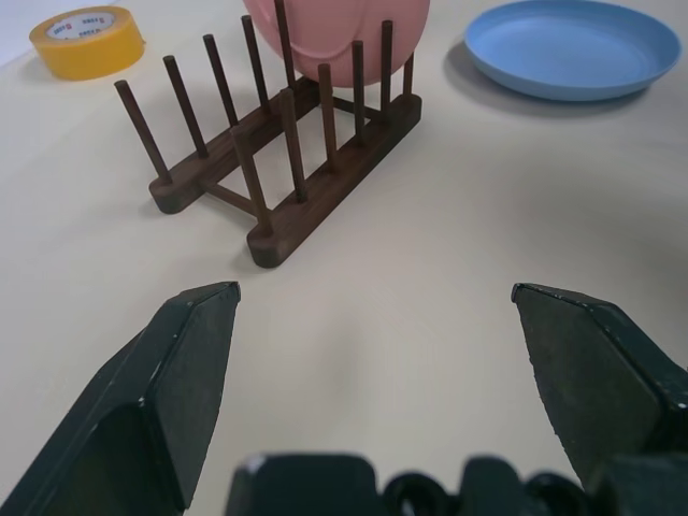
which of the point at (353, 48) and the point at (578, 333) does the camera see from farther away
the point at (353, 48)
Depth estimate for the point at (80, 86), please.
43.6 centimetres
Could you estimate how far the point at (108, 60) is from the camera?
43.4 centimetres
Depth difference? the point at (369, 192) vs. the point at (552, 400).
21.5 centimetres
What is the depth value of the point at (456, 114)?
35.0 centimetres
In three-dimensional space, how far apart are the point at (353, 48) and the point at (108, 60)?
31.3 centimetres
